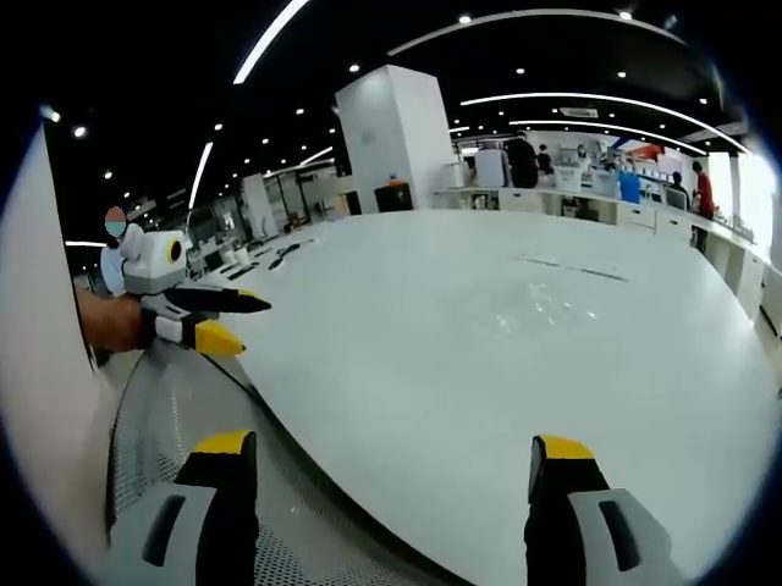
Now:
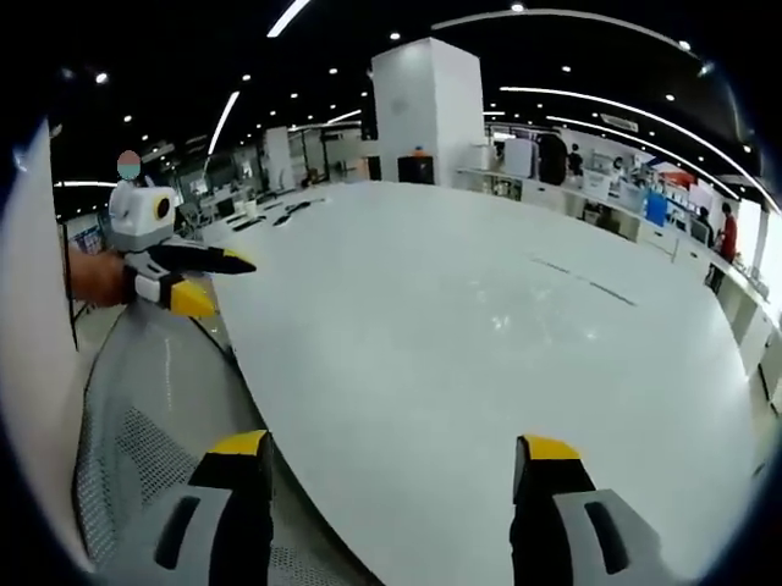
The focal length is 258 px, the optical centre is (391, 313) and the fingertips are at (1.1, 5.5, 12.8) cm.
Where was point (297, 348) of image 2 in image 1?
[319, 377]
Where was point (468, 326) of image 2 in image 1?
[473, 333]
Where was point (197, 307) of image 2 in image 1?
[225, 343]
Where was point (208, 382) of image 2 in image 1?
[233, 419]
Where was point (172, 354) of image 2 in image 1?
[195, 394]
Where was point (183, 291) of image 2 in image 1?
[208, 329]
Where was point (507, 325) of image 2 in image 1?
[507, 327]
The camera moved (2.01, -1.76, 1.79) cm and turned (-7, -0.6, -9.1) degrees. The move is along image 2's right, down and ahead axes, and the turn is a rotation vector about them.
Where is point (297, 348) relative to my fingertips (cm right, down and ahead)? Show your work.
Match in image 1: (319, 377)
Lens distortion: small
With the camera's turn undone = (319, 377) rotated by (7, 0.6, 9.1) degrees = (317, 333)
Disparity in x = 317 − 297 = 20 px
Pixels from centre = 317 − 391 = -74 px
Depth = (focal length × move right − pixels from centre × move ahead) ÷ disparity = (258 × 2.01 − (-74) × 1.79) ÷ 20 = (518.58 − (-132.46)) ÷ 20 = 651.04 ÷ 20 = 32.6 cm
Right of the camera ≈ -12.6 cm
Down from the camera ≈ 4.6 cm
From the fingertips = (right, down, depth) − fingertips = (-12.6, 4.6, 32.6) − (1.1, 5.5, 12.8) = (-13.7, -0.9, 19.8) cm
Between the fingers? no
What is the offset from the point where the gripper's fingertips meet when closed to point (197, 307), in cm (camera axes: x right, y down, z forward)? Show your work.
Match in image 1: (225, 343)
Lens distortion: too large to triangulate
Depth ≈ 18.5 cm
Right of the camera ≈ -17.6 cm
Down from the camera ≈ -0.6 cm
From the fingertips = (right, down, depth) − fingertips = (-17.6, -0.6, 18.5) − (1.1, 5.5, 12.8) = (-18.7, -6.1, 5.7) cm
Between the fingers? no
